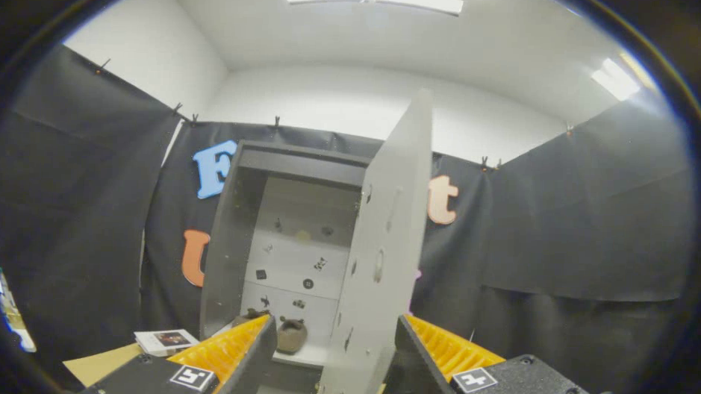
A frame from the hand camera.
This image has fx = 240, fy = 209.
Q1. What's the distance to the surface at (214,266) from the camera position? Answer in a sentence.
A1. Measured from the camera, the surface at (214,266) is 53.7 cm away.

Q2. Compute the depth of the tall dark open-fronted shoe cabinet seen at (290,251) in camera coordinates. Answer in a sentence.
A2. Measured from the camera, the tall dark open-fronted shoe cabinet seen at (290,251) is 82.9 cm away.

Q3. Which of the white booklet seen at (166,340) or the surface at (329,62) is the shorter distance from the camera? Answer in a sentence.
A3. Looking at the white booklet seen at (166,340) and the surface at (329,62), the camera sits closer to the white booklet seen at (166,340).

